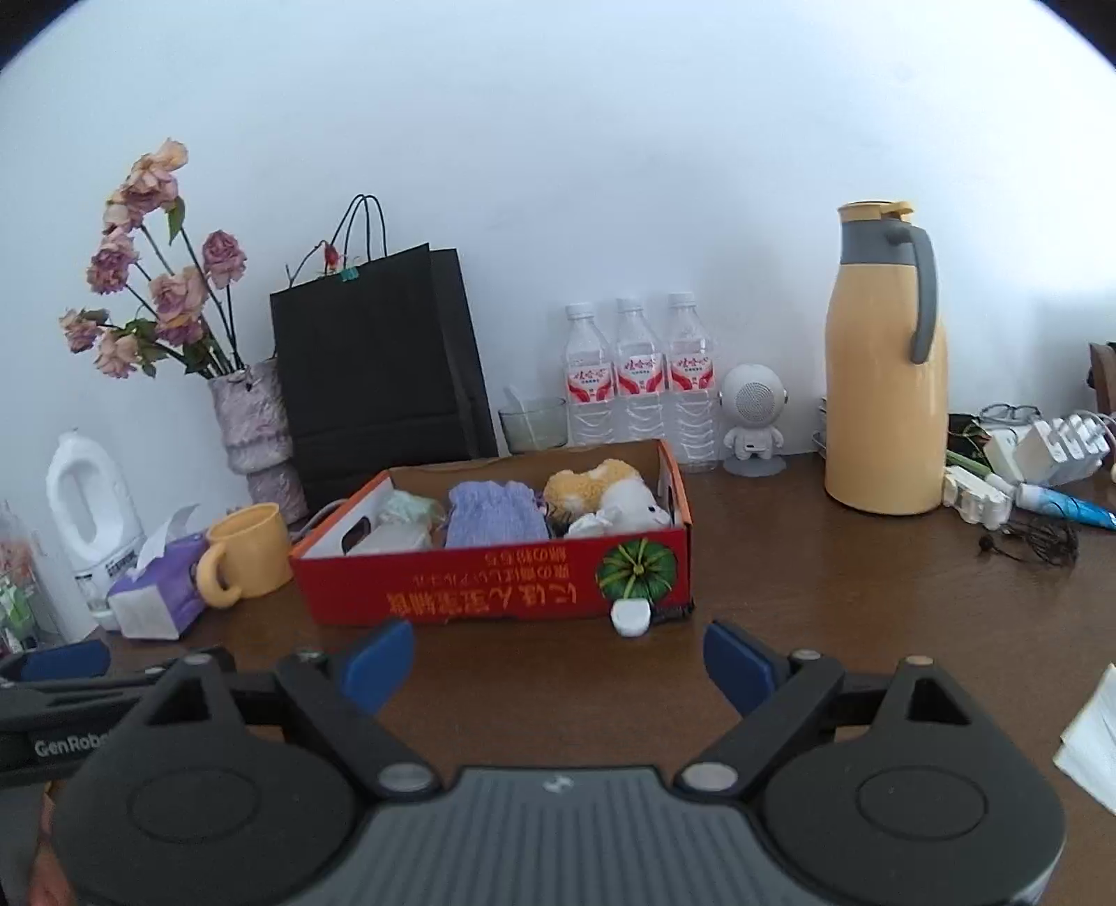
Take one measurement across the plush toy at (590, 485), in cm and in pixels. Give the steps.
Real span ≈ 9.3 cm
Endpoints: (548, 504), (633, 467)
Apparent span = √((633 − 548)² + (504 − 467)²) = 93 px
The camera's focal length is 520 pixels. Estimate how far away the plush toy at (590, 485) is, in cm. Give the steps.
Depth = focal length × real span ÷ apparent span = 520 × 9.3 ÷ 93 = 52.0 cm
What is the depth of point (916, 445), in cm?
42.1
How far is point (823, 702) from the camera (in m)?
0.07
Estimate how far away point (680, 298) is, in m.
0.58
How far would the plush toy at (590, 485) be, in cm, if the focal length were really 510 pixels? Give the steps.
Depth = focal length × real span ÷ apparent span = 510 × 9.3 ÷ 93 = 51.0 cm
